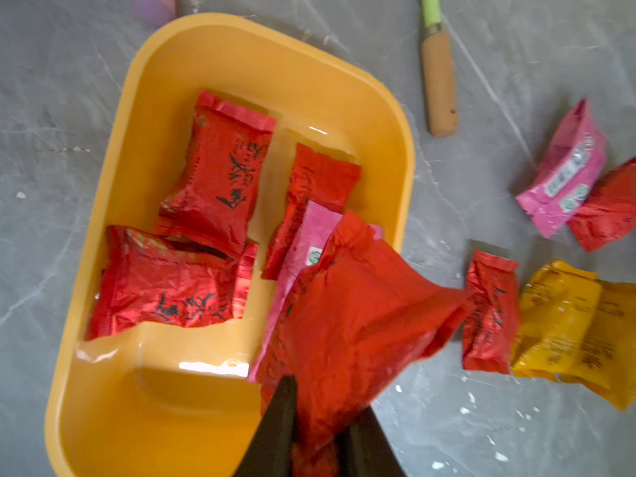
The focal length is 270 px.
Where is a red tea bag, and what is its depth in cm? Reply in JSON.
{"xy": [166, 282], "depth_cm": 14.9}
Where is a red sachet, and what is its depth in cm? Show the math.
Position in the image: (207, 208)
Endpoints: (197, 241), (239, 105)
Size in pixels = √((239 - 197)² + (241 - 105)²) = 142 px
Real size ≈ 9.3 cm
Distance = focal length × real size / size in pixels = 270 × 9.3 / 142 = 17.7 cm
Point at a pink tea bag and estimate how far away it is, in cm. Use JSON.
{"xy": [574, 158], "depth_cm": 25.6}
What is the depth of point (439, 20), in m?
0.241
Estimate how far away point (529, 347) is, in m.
0.262
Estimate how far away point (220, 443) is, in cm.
17.9
